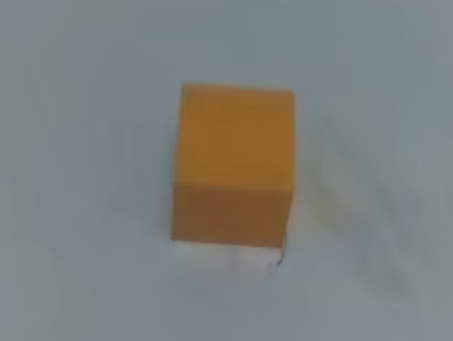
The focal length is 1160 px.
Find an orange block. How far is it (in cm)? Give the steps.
Pixel: (234, 188)
Edge pixels: (177, 161), (295, 170)
Size in pixels = sqrt((295 - 177)^2 + (170 - 161)^2) = 118 px
True size ≈ 3.6 cm
Distance from the camera = focal length * true size / size in pixels = 1160 * 3.6 / 118 = 35.4 cm
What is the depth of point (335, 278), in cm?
40.6
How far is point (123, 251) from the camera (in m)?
0.406
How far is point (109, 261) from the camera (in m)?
0.403
